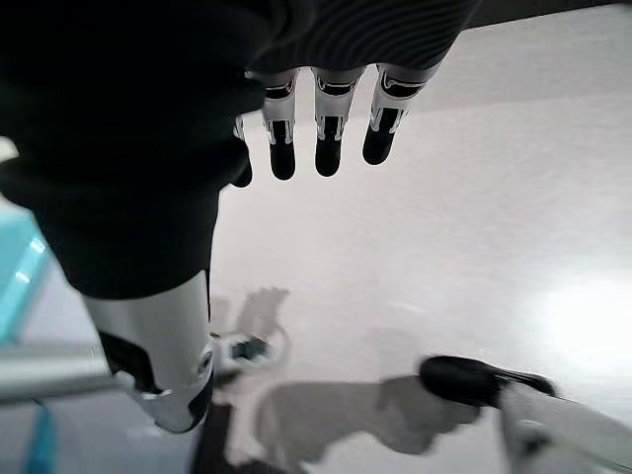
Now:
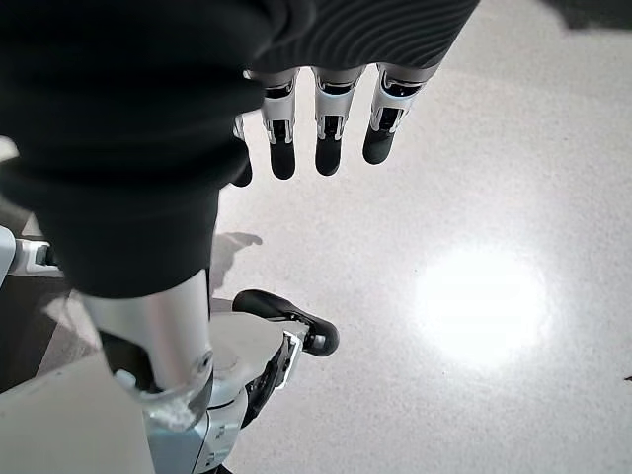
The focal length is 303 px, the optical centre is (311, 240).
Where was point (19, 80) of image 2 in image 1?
on the gripper
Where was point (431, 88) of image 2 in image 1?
[548, 118]
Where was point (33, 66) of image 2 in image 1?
on the gripper
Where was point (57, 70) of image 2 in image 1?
on the gripper
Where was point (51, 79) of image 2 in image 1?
on the gripper
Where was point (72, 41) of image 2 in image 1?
on the gripper
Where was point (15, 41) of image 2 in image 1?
on the gripper
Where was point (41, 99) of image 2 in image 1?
on the gripper
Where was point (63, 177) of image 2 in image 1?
on the gripper
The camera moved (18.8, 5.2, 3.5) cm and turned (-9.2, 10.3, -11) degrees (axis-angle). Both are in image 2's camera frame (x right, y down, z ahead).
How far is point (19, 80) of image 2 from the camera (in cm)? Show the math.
In image 1: it moves with the camera, so can't triangulate
Depth ≈ 3.8 cm
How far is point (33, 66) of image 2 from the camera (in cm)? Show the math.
In image 1: it moves with the camera, so can't triangulate
Depth ≈ 3.8 cm
